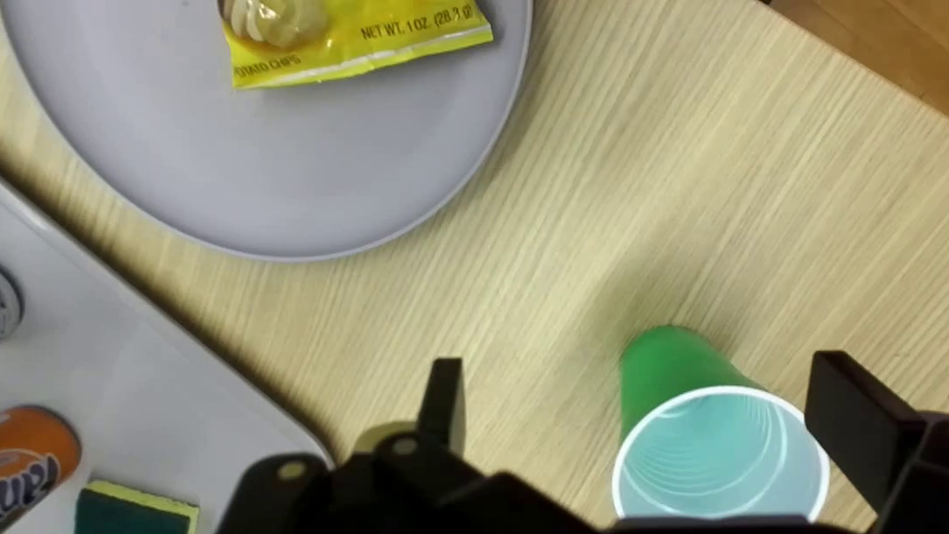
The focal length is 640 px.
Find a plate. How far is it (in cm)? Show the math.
Pixel: (290, 173)
Edge pixels: (59, 130), (499, 130)
Span in pixels = 499 - 59 = 440 px
Physical span ≈ 23.5 cm
Depth = focal length * physical span / span in pixels = 640 * 23.5 / 440 = 34.2 cm
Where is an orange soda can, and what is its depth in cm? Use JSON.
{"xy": [15, 462], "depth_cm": 36.0}
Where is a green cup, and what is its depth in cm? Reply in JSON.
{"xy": [722, 458], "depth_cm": 33.8}
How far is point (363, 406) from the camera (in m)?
0.399
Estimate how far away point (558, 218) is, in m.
0.356
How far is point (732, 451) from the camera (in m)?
0.335
